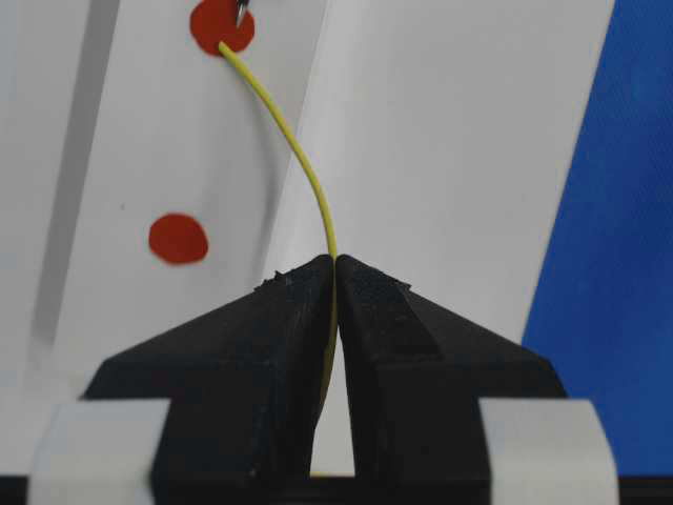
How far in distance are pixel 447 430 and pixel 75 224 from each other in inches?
6.50

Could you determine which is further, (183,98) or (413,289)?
(413,289)

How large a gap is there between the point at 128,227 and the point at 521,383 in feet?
0.462

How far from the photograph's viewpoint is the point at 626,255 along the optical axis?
227mm

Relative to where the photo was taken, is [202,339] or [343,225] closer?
[202,339]

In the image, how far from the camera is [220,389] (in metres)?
0.072

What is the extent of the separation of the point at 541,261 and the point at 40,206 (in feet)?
0.532

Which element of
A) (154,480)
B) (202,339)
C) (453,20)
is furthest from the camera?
(453,20)

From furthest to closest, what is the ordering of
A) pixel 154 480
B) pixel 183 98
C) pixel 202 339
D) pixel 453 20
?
pixel 453 20 > pixel 183 98 > pixel 202 339 > pixel 154 480

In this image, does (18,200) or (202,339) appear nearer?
(202,339)

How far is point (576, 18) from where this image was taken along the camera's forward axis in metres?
0.212

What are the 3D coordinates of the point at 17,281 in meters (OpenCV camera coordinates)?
(-0.095, 0.010, 0.206)

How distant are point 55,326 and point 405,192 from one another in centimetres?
11.9

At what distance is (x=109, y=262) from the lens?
19.1 centimetres

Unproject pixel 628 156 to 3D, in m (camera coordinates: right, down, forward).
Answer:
(0.101, -0.031, 0.222)

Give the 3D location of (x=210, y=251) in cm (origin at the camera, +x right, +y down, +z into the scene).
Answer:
(-3.3, 0.1, 19.2)

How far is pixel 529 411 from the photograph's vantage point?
0.227ft

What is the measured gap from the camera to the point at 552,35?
0.212 m

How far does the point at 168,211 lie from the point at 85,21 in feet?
0.204

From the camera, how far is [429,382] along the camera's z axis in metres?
0.074

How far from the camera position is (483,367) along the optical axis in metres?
0.076

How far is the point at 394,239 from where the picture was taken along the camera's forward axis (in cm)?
22.0

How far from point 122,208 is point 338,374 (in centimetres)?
8.8
